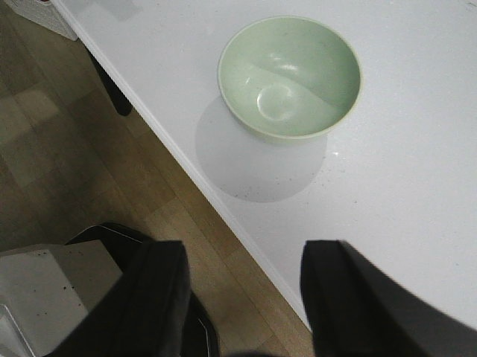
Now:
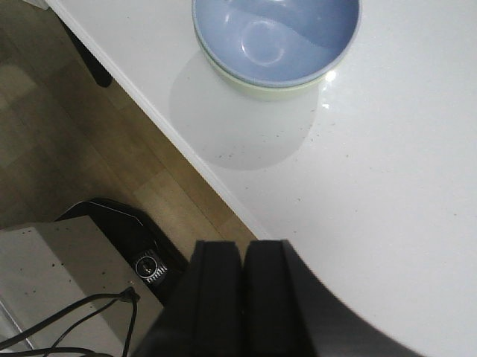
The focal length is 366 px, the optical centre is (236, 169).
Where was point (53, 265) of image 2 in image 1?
[64, 288]
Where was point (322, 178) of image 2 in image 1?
[329, 222]
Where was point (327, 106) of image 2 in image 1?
[337, 154]
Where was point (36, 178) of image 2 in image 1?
[52, 199]
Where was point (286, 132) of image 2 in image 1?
[297, 176]
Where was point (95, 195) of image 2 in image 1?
[106, 219]
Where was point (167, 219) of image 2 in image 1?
hidden
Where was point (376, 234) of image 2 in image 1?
hidden
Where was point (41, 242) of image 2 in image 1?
[54, 265]
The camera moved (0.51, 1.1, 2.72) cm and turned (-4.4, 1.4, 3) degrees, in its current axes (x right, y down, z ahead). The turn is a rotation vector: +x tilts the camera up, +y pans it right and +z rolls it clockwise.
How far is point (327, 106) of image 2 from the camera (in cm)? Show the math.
Match in image 1: (337, 154)
Lens distortion: small
Without the rotation = (337, 154) rotated by (4.4, -1.4, -3) degrees = (326, 121)
Disparity in y = 121 - 106 = 15 px
Pixels from centre = 121 - 169 = -48 px
Depth = (focal length * move down - pixels from centre * move ahead) / disparity = (366 * 1.1 - (-48) * 2.72) / 15 = (402.6 - (-130.56)) / 15 = 533.16 / 15 = 35.5 cm
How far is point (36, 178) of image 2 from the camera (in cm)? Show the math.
Match in image 1: (52, 199)
Lens distortion: small
Without the rotation = (52, 199) rotated by (4.4, -1.4, -3) degrees = (43, 181)
Disparity in x = 43 - 36 = 7 px, too small to triangulate
Estimated depth ≈ 114.6 cm
